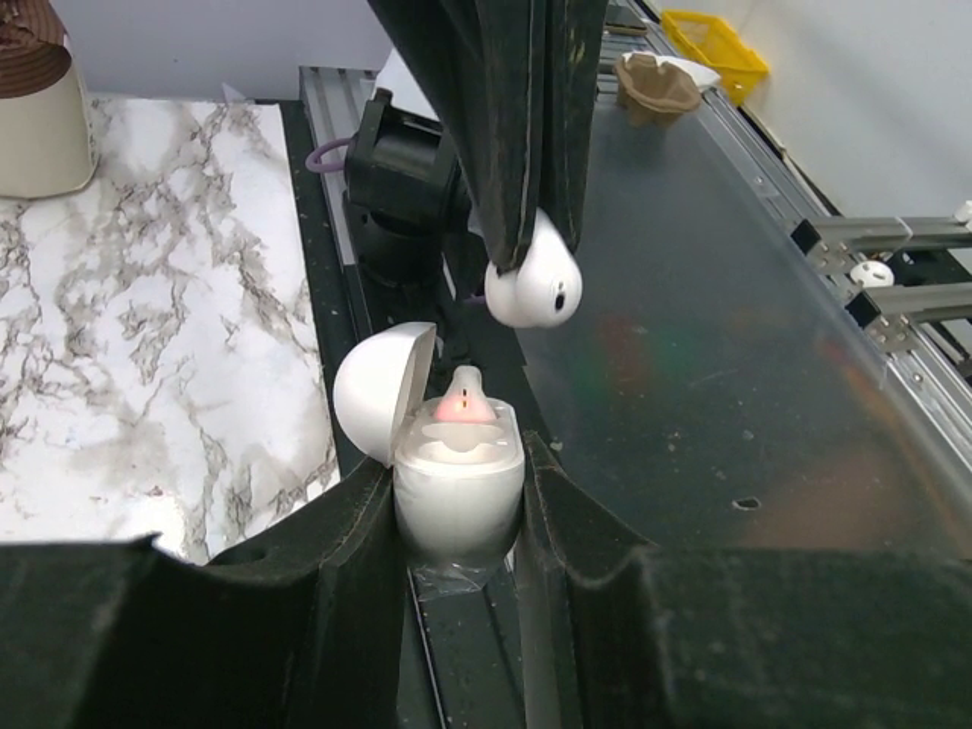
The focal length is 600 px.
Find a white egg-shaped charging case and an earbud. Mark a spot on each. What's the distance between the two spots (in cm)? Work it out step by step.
White egg-shaped charging case: pixel (453, 447), depth: about 10.9 cm
Earbud: pixel (538, 295), depth: about 10.7 cm
Offset across the image: about 3.1 cm
Depth offset = 10.9 - 10.7 = 0.2 cm
Straight-line distance = sqrt(offset across the image^2 + depth offset^2) = sqrt(3.1^2 + 0.2^2) = 3.1 cm
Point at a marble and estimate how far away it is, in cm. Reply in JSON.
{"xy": [163, 401], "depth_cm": 38.9}
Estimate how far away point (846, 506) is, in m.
0.474
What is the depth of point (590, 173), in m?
0.665
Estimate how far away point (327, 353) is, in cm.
44.4
